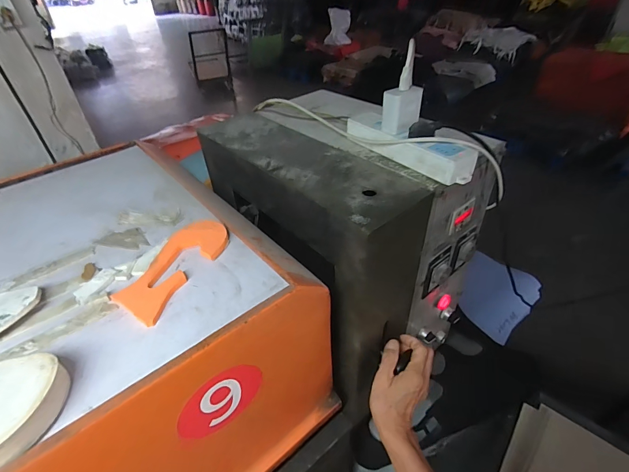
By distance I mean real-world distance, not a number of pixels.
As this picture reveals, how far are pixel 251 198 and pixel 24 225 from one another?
339mm

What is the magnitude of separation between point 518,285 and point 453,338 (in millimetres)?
810

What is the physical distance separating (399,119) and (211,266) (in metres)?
0.30

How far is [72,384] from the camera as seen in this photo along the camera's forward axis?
1.018ft

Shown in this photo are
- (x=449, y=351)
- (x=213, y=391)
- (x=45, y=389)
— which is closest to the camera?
(x=45, y=389)

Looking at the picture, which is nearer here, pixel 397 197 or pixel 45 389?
pixel 45 389

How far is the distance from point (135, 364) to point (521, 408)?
103.6cm

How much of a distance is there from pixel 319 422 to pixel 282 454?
74mm

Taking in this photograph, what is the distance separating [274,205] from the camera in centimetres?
48.7

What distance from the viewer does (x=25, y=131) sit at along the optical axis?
107.6 cm

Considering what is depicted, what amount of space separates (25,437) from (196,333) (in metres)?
0.14

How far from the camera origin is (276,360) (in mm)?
412

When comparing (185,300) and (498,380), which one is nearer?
(185,300)

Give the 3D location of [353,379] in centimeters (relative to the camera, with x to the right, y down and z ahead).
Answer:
(6.3, 23.2, 55.4)

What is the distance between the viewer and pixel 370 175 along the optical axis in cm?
44.3

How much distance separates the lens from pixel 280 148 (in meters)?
0.52

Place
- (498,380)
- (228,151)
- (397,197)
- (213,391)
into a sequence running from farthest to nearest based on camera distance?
(498,380), (228,151), (397,197), (213,391)

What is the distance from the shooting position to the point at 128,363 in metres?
0.32

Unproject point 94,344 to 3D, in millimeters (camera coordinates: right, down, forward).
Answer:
(-220, 109, 343)

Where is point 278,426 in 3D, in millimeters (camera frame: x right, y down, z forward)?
(-52, 276, 496)

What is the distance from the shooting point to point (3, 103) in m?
1.01

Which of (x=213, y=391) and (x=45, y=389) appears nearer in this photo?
(x=45, y=389)

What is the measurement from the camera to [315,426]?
1.812ft
